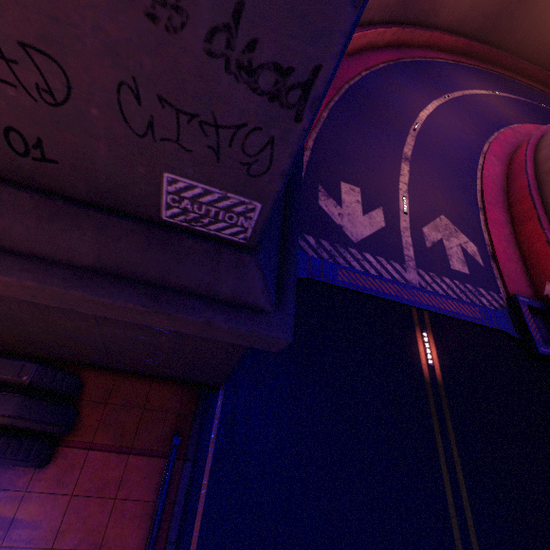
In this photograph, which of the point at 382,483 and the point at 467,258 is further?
the point at 467,258

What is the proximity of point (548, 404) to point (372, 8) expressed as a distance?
82.0 ft

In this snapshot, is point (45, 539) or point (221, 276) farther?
point (45, 539)

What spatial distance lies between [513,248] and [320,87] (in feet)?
55.2

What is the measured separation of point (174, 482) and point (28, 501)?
2.28 m

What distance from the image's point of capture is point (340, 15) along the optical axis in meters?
1.71

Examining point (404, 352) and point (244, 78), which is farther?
point (404, 352)

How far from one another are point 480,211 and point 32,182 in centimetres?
1838

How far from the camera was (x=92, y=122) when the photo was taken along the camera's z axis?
7.74 ft

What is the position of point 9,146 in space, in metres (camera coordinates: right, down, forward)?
(-2.22, -1.07, 2.60)

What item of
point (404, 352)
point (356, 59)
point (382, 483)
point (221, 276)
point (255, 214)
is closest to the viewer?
point (255, 214)

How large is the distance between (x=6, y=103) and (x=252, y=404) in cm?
657

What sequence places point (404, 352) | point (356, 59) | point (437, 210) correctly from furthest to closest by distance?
point (356, 59), point (437, 210), point (404, 352)

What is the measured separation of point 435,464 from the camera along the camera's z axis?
7.66 metres

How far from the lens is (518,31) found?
109 feet

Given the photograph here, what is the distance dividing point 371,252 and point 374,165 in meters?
5.76

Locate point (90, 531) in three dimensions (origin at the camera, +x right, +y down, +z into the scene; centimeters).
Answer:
(-306, 427, 496)

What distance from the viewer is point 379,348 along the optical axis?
29.7 ft

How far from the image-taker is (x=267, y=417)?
699 cm

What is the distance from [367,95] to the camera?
62.3ft

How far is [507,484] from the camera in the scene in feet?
26.2

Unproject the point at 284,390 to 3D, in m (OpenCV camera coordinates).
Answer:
(0.23, 2.87, 7.46)

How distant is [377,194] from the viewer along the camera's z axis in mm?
13481
